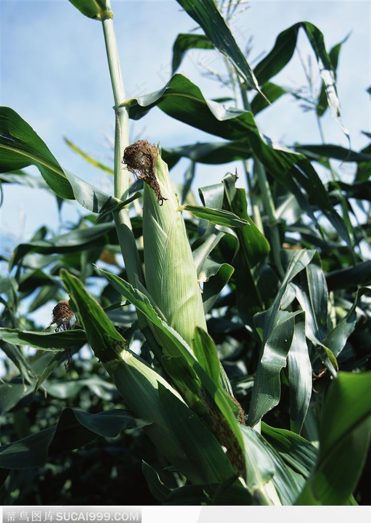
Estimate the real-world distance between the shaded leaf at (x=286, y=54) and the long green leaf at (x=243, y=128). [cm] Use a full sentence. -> From the shaded leaf at (x=286, y=54) to the long green leaf at (x=243, y=128) it is 25.3 cm.
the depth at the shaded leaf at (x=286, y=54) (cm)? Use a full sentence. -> The depth of the shaded leaf at (x=286, y=54) is 119.9 cm.
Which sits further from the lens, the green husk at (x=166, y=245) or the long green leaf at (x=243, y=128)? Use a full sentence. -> Ranking the long green leaf at (x=243, y=128) and the green husk at (x=166, y=245) by depth, the farther comes out as the long green leaf.
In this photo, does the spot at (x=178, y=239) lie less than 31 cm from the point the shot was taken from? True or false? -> false
